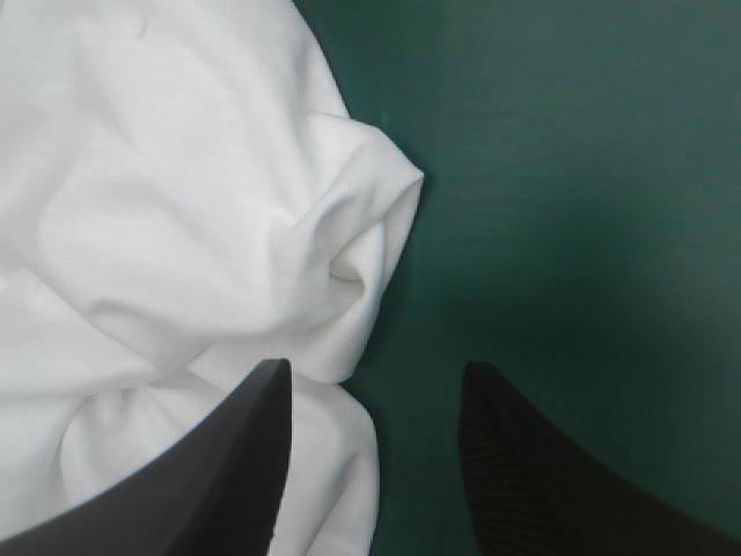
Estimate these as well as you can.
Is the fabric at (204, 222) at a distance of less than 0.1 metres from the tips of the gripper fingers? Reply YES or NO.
YES

